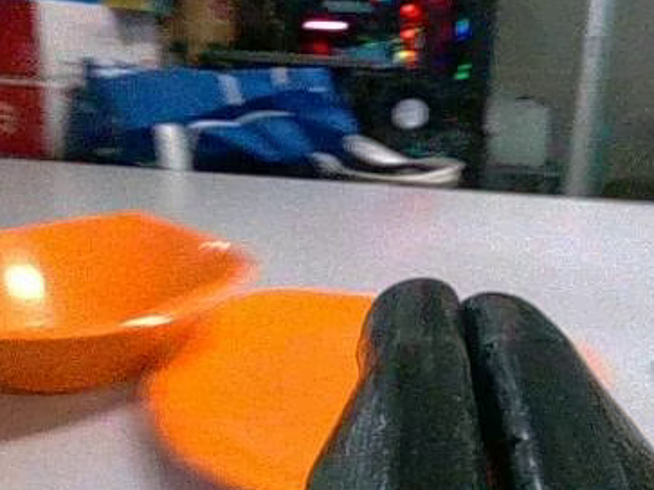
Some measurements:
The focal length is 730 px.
Looking through the camera, point column 53, row 395 is about 37.2 cm away.
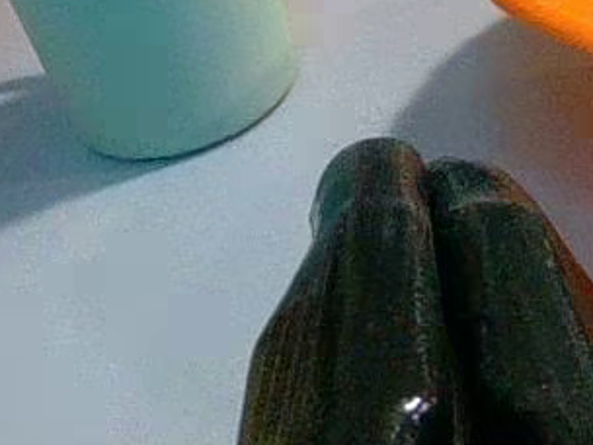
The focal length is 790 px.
Looking through the camera, point column 266, row 135 is about 23.2 cm away.
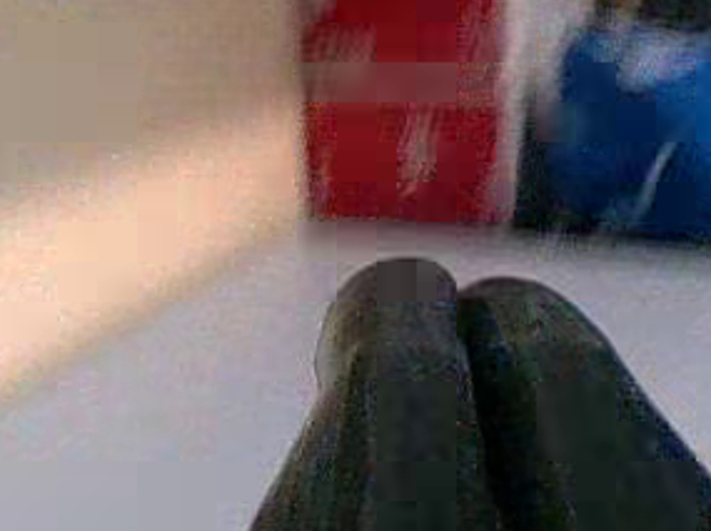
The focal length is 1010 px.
Looking through the camera, point column 427, row 48 is about 69.4 cm away.
